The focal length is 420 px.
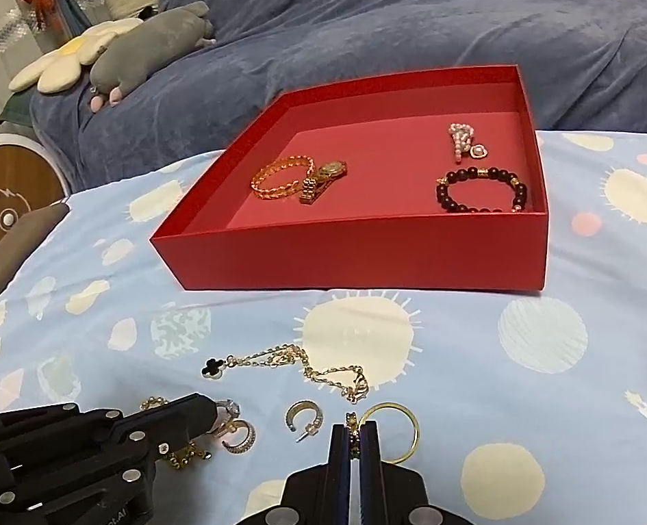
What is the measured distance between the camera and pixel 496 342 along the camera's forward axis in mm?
189

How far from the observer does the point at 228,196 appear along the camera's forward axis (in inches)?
13.55

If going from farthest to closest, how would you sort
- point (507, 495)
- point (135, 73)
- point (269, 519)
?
point (135, 73)
point (507, 495)
point (269, 519)

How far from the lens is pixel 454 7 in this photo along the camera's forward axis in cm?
76.8

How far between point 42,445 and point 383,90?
15.33 inches

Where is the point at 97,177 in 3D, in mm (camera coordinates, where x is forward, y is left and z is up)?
(1134, 681, 277)

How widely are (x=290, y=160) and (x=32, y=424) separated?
0.31 m

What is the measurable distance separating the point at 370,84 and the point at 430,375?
0.30m

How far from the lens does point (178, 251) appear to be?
0.27m

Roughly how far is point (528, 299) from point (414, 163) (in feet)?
0.54

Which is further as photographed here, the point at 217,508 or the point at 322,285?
the point at 322,285

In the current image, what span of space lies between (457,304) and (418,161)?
0.16 m

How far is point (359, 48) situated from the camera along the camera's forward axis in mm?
751

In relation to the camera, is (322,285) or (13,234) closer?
(322,285)

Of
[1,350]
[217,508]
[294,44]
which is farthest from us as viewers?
[294,44]

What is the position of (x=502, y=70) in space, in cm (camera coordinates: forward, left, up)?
(33.1, -15.6, 18.0)

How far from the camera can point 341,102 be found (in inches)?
16.09

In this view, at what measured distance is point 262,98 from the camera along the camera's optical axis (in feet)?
2.82

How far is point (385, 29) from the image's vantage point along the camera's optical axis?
29.73 inches

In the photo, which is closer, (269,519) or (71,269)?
(269,519)

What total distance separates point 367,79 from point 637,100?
1.815 feet

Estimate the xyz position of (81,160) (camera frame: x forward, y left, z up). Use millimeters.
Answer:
(1128, 746, 339)

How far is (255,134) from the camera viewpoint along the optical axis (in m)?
0.38
